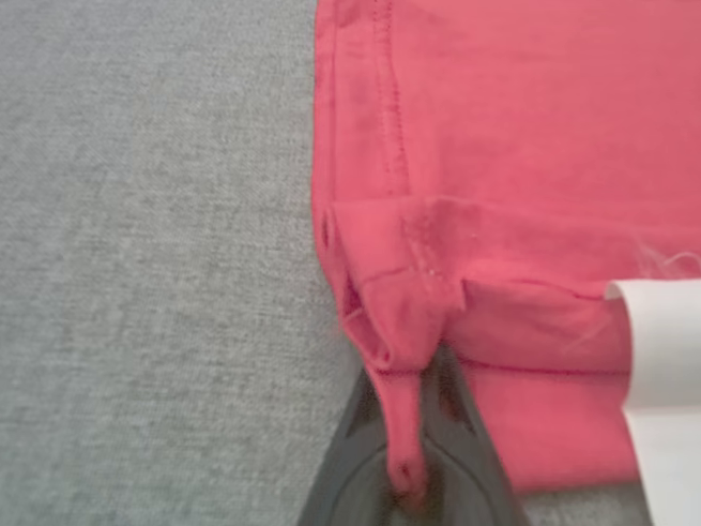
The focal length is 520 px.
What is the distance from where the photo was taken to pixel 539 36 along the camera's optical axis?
17.8 cm

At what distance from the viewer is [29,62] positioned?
16.1 centimetres

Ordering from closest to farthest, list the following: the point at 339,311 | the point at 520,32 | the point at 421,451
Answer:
the point at 421,451 < the point at 339,311 < the point at 520,32

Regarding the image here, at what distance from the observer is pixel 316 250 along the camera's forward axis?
0.364 ft

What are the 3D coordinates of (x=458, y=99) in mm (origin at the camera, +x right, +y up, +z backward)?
(30, 45, -146)

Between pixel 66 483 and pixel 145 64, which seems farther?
pixel 145 64

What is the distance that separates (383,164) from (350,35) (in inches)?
2.48

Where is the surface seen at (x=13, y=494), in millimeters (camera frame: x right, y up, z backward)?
(-52, -36, -82)

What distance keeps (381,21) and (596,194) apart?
0.300 feet

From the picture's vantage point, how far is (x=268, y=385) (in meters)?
0.093

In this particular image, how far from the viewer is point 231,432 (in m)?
0.088

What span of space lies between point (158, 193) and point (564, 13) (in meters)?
0.160

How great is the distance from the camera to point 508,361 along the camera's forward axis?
0.308ft

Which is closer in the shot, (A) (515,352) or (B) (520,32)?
(A) (515,352)

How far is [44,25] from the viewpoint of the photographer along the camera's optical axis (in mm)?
178

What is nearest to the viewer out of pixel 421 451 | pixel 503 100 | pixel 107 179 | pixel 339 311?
pixel 421 451

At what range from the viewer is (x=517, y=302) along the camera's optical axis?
9.3cm

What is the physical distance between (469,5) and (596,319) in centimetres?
14.3

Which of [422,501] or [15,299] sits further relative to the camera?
[15,299]

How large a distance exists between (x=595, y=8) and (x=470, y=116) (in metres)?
0.104

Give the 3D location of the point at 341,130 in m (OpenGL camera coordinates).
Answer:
(-0.002, 0.032, -0.130)

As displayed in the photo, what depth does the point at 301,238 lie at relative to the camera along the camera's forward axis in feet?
0.378

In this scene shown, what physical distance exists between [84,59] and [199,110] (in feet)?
0.147
